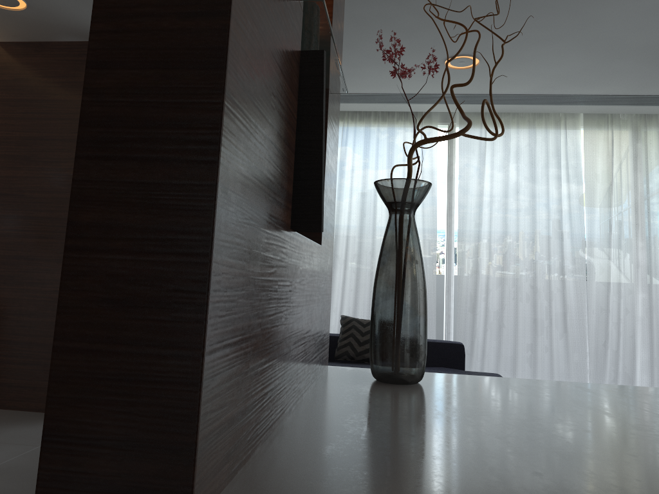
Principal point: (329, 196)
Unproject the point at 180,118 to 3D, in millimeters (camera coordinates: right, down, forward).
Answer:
(-107, -56, 407)

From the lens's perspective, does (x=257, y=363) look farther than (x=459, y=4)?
No

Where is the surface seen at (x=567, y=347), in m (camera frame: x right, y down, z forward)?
(2.05, 1.30, 4.89)

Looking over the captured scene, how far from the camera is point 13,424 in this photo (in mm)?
3373

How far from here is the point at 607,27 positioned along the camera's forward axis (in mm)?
3500

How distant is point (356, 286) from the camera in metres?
5.23

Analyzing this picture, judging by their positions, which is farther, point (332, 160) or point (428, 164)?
point (428, 164)

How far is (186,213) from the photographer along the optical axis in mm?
395

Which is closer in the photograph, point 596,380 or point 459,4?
point 459,4

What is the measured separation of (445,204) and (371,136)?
961 mm

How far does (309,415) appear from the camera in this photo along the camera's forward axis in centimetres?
68

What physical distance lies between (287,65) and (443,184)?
16.2 ft

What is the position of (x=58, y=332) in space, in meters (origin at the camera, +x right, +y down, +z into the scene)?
(-0.19, 0.09, 0.39)

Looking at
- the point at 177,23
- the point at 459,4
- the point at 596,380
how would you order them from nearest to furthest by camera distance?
the point at 177,23, the point at 459,4, the point at 596,380

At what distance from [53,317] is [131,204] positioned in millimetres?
3867

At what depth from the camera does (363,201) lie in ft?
17.5

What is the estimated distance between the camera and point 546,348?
495 cm

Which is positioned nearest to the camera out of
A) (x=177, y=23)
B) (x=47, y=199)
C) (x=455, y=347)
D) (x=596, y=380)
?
(x=177, y=23)

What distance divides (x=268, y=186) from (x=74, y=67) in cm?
402

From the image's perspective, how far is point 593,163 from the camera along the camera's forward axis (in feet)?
16.8

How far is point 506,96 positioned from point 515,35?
1204 mm

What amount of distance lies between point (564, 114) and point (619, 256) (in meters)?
1.35

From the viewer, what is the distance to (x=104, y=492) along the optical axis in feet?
1.22
